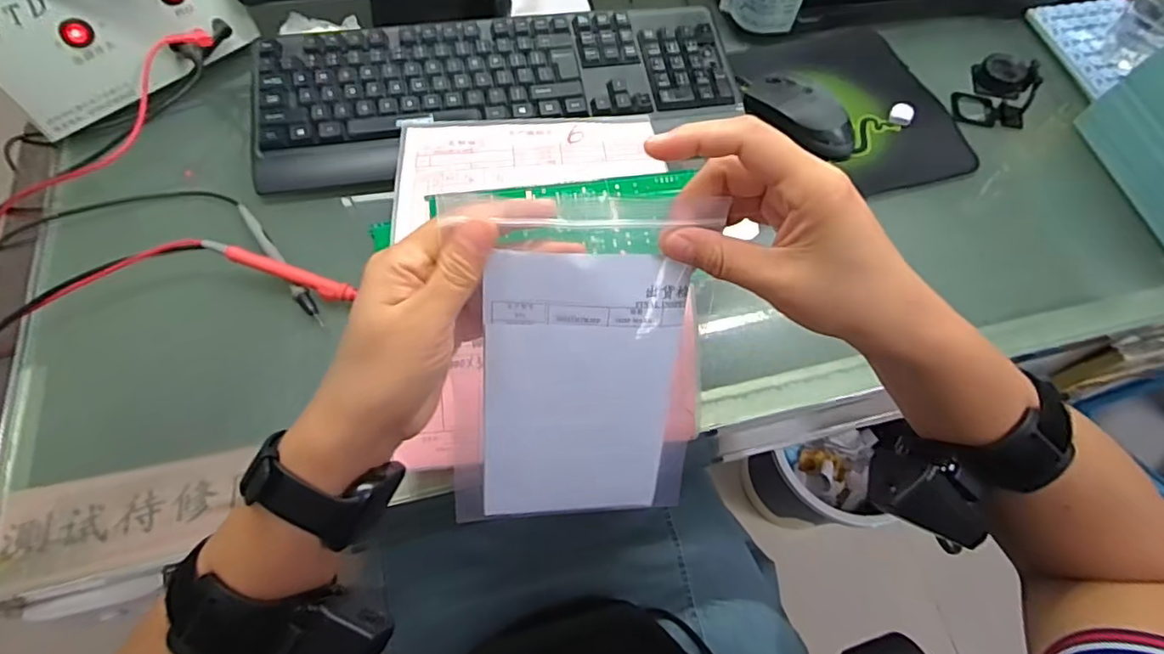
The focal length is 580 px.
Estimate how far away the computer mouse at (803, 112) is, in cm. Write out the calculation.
Opposite edges: (737, 77), (853, 150)
Actual span ≈ 13.0 cm
Apparent span = √((853 − 737)² + (150 − 77)²) = 137 px
Distance from the camera = focal length × actual span ÷ apparent span = 580 × 13.0 ÷ 137 = 55.0 cm
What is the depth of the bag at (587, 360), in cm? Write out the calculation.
Opposite edges: (593, 197), (591, 511)
Actual span ≈ 17.2 cm
Apparent span = √((593 − 591)² + (511 − 197)²) = 314 px
Distance from the camera = focal length × actual span ÷ apparent span = 580 × 17.2 ÷ 314 = 31.8 cm
